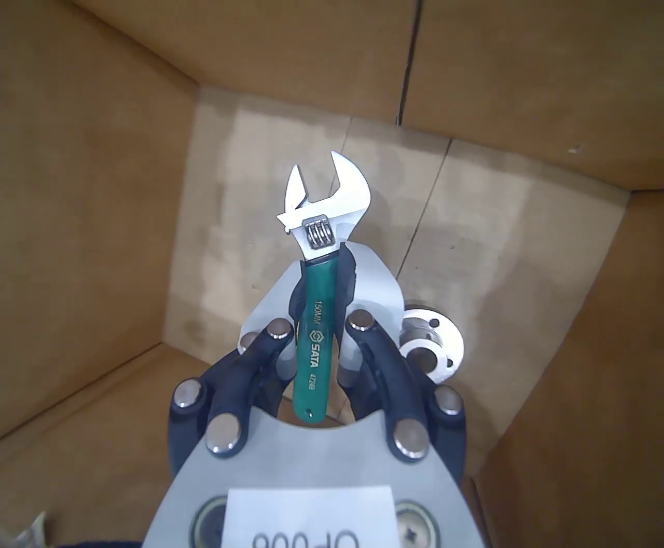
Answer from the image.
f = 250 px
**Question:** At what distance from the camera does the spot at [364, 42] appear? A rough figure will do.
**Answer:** 9 centimetres

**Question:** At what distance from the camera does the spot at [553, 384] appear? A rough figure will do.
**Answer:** 15 centimetres

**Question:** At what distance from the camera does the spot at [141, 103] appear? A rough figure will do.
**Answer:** 14 centimetres

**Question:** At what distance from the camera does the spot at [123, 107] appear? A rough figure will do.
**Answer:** 13 centimetres

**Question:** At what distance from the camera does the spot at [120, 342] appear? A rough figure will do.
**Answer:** 18 centimetres

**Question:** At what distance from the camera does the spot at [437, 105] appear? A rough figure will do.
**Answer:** 12 centimetres

